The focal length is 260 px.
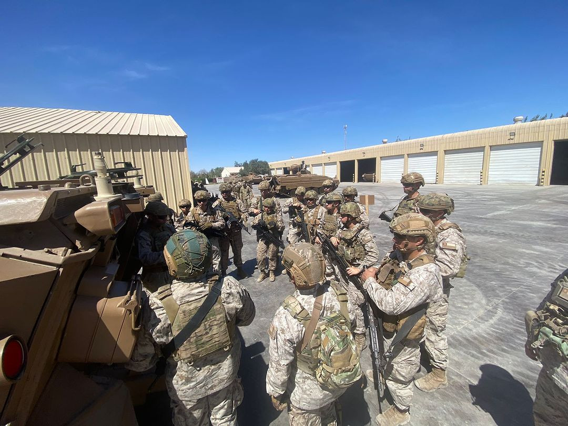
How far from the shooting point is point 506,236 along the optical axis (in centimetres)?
795

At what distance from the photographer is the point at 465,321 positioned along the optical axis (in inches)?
158

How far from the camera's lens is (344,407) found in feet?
8.87

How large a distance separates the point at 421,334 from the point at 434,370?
103 centimetres

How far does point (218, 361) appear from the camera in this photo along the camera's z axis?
2096mm

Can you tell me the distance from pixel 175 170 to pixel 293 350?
8.21m

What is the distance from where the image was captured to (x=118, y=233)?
3875 mm

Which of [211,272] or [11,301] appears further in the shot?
[211,272]

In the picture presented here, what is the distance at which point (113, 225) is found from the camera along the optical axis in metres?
1.89

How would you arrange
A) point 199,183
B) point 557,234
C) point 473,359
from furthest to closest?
point 199,183 > point 557,234 > point 473,359

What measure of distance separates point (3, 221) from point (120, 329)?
2.87 feet

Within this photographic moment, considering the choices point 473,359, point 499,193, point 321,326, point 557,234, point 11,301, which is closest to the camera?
point 11,301

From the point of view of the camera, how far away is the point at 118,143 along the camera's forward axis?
7.85 m

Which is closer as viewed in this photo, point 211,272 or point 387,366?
point 211,272

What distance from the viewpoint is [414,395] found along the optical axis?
2822 millimetres

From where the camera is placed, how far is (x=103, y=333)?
1.61 meters

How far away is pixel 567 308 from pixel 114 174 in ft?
20.8

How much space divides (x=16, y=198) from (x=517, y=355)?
17.3 ft

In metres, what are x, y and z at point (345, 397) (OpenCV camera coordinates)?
(0.67, 2.02, 2.80)

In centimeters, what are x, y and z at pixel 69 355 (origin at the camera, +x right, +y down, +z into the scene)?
(-133, 88, 158)

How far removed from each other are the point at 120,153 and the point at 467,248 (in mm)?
10552

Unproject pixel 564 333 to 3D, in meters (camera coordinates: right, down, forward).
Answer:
(1.92, 0.82, 1.76)

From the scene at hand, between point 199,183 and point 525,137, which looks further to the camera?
point 525,137
